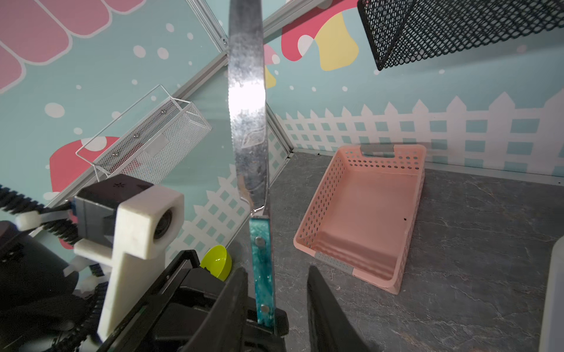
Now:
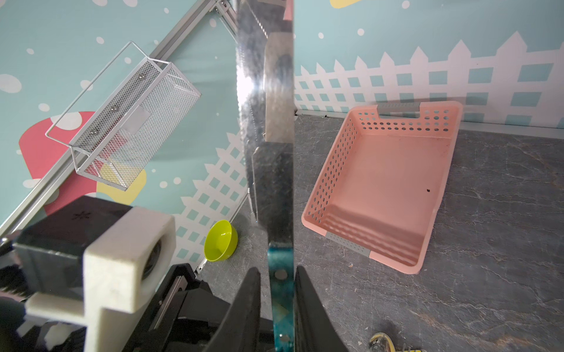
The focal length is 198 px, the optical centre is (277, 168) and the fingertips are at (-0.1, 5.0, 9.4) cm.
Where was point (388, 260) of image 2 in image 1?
[368, 275]
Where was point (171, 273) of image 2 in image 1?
[179, 256]
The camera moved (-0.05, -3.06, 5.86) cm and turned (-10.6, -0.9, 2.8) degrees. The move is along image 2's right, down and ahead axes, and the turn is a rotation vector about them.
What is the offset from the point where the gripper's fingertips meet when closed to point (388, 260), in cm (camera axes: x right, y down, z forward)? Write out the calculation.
Match in image 1: (368, 275)
Lens distortion: small
Without the rotation = (368, 275) rotated by (10.6, 0.9, -2.8) degrees = (369, 228)
Shift in y = 228 − 260 = -32 px
Pixels from centre = 228 − 168 = 60 px
Depth = (focal length × move down − pixels from centre × move ahead) ÷ shift = (198 × (-3.06) − 60 × 5.86) ÷ (-32) = (-605.88 − 351.6) ÷ (-32) = -957.48 ÷ (-32) = 29.9 cm
Right of the camera ≈ 16.9 cm
Down from the camera ≈ 13.0 cm
Offset = (right, down, depth) − fingertips = (16.9, 13.0, 29.9) − (-0.1, 5.0, 9.4) = (17.0, 8.0, 20.5) cm
Between the fingers? no
